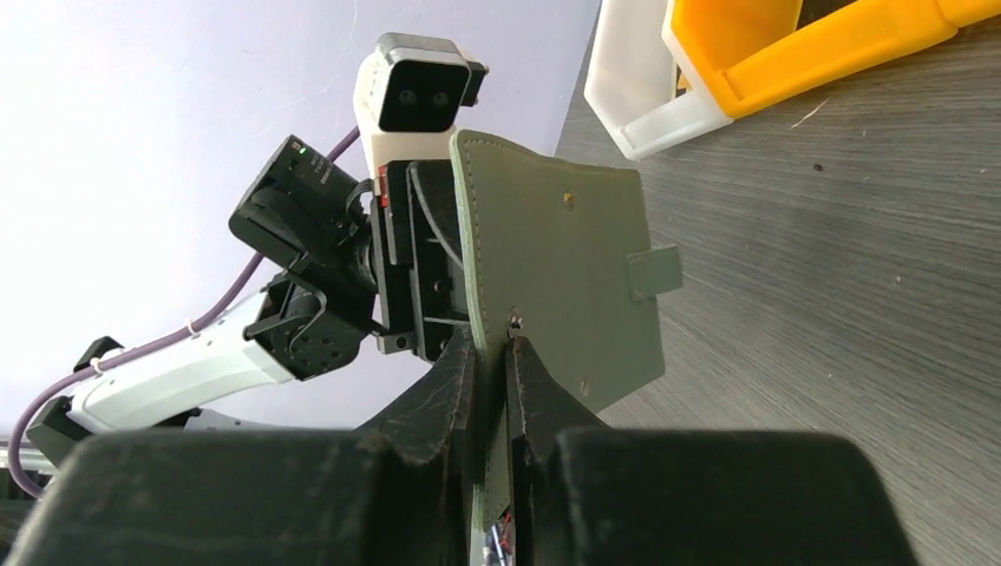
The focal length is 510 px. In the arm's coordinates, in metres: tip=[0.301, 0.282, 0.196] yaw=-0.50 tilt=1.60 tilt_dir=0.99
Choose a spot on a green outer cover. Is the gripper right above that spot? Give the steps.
Green outer cover: pixel (547, 248)
Going straight down, the gripper lands at: (925, 446)
Error right in the picture ≈ 0.017 m (measured in the arm's xy plane; from this camera angle, the point appears left of the landing spot)
Error up in the picture ≈ 0.027 m
Picture right, in the arm's axes = (cos(yaw), sin(yaw)) = (cos(-0.50), sin(-0.50)) = (0.878, -0.479)
Picture up, in the arm's axes = (-sin(yaw), cos(yaw)) = (0.479, 0.878)
Move = error right × picture right + error up × picture up = 0.017 × (0.878, -0.479) + 0.027 × (0.479, 0.878) = (0.028, 0.016) m
Target = tip + move = (0.301, 0.282) + (0.028, 0.016) = (0.329, 0.298) m
Distance to move = √(0.028² + 0.016²) = 0.032 m
Lined up (within 0.02 m)? 0.032 ≥ 0.02, so no
